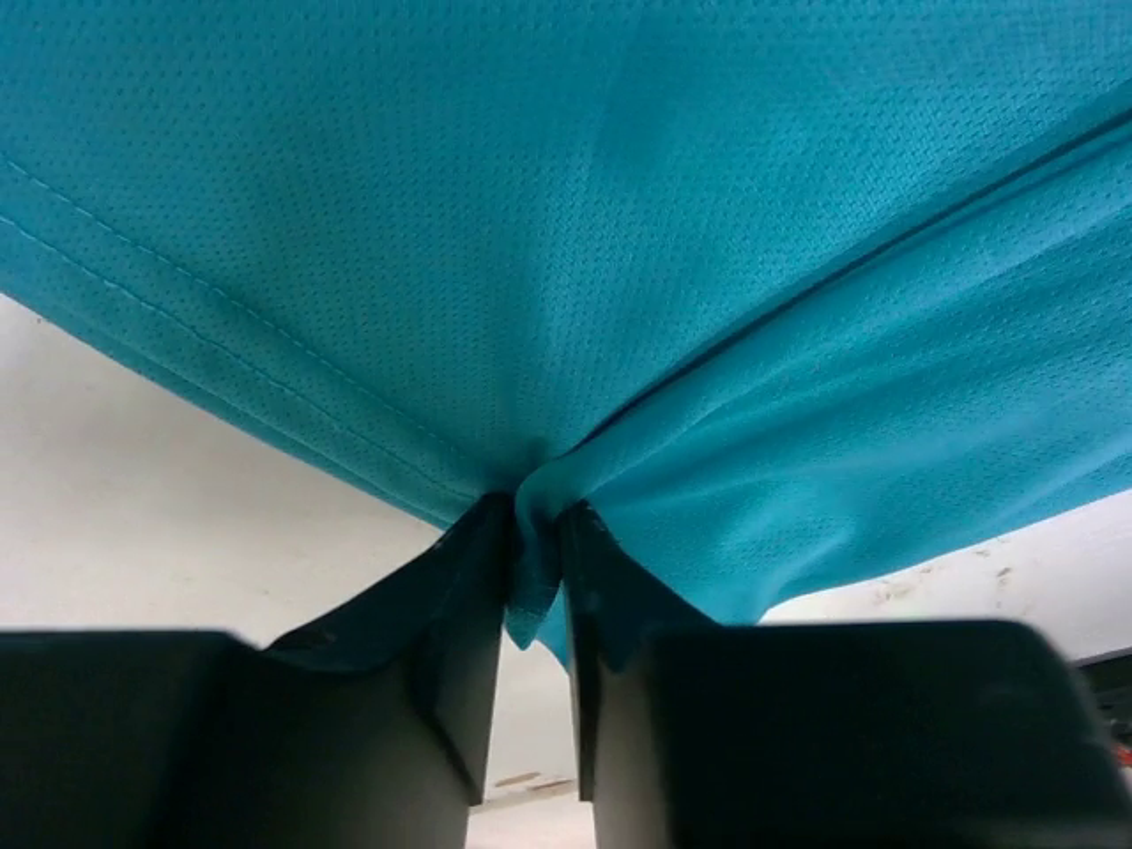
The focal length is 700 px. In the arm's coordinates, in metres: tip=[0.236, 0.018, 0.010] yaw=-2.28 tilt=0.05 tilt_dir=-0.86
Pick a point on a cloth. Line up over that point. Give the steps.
Cloth: pixel (761, 278)
Where the gripper would land: (530, 512)
Offset right in the image: about 0.038 m
Offset up in the image: about 0.057 m
Image right, in the arm's axes = (cos(yaw), sin(yaw)) = (cos(-2.28), sin(-2.28)) = (-0.651, -0.759)
Image up, in the arm's axes = (-sin(yaw), cos(yaw)) = (0.759, -0.651)
Move = offset right * image right + offset up * image up = 0.038 * (-0.651, -0.759) + 0.057 * (0.759, -0.651) = (0.019, -0.066) m
Goal = tip + move = (0.236, 0.018) + (0.019, -0.066) = (0.255, -0.048) m
Distance to move = sqrt(0.019^2 + (-0.066)^2) = 0.069 m
Lined up already (within 0.02 m)? 0.069 >= 0.02, so no
